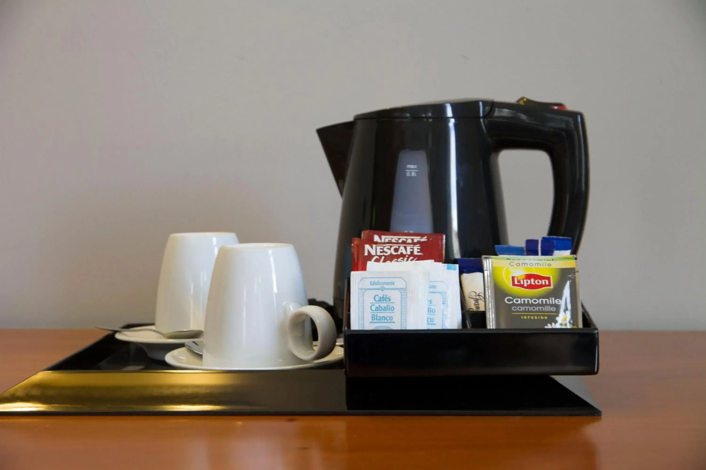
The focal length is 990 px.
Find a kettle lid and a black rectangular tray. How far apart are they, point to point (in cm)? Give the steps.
Kettle lid: pixel (434, 109), depth ≈ 78.6 cm
Black rectangular tray: pixel (472, 350), depth ≈ 64.6 cm
Gap across the image ≈ 17.5 cm
Depth gap = 78.6 − 64.6 = 14.0 cm
Straight-line distance = √(gap across the image² + depth gap²) = √(17.5² + 14.0²) = 22.4 cm
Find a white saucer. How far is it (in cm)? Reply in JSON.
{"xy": [197, 361], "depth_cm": 72.9}
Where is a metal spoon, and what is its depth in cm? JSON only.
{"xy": [164, 334], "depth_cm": 79.3}
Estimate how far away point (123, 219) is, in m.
1.026
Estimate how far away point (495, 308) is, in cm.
67.1
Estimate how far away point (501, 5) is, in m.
0.999
